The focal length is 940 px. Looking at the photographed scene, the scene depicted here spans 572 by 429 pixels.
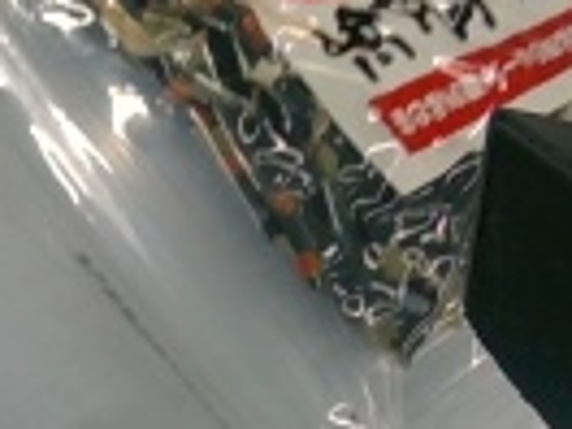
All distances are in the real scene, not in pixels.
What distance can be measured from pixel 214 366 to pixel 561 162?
0.081m

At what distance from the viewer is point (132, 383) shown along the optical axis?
6.05 inches

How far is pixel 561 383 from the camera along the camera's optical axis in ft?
0.319

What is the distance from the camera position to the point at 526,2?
226mm

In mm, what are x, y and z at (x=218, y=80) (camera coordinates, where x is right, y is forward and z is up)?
(-13, 180, 26)

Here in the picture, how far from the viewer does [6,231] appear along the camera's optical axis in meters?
0.158

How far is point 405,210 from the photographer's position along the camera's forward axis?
0.593 ft

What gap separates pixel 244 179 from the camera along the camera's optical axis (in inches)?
6.79

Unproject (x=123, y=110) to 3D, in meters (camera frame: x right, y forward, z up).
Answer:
(-0.032, 0.178, 0.020)

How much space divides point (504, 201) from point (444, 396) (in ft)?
0.269

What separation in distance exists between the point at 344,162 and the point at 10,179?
2.43 inches

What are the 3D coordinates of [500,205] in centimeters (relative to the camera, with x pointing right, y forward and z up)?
(2.2, 10.7, 0.1)

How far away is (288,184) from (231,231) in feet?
0.047

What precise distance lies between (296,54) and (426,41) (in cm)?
3.2

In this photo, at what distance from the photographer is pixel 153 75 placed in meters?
0.177

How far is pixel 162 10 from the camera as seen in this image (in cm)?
18.4

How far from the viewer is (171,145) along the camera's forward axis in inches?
7.11
